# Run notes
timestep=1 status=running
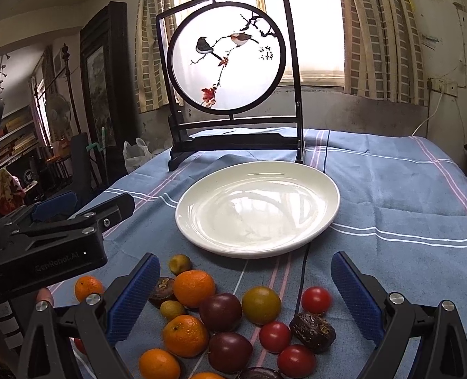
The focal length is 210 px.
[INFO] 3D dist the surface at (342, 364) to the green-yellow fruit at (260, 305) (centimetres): 9.8
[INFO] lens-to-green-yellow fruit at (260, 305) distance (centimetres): 17.0
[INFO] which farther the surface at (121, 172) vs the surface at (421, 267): surface at (121, 172)
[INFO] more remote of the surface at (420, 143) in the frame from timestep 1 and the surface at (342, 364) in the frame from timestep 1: surface at (420, 143) in the frame from timestep 1
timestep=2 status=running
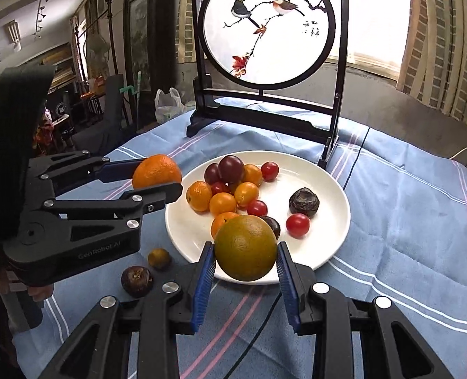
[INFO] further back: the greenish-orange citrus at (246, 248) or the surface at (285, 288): greenish-orange citrus at (246, 248)
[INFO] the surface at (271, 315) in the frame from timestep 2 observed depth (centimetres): 19.4
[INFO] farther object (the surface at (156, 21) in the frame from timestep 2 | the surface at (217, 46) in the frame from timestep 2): surface at (156, 21) in the frame from timestep 2
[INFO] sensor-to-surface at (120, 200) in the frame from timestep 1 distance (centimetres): 14.0
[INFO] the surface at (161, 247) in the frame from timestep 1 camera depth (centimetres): 29.9
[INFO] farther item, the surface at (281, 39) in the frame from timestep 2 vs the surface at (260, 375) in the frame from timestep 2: surface at (281, 39) in the frame from timestep 2
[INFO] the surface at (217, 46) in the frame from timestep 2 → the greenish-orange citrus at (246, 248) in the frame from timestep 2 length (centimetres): 46.8
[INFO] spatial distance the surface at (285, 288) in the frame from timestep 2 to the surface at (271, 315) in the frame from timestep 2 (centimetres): 13.9
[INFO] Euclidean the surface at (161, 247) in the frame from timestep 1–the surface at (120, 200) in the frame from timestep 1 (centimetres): 18.0
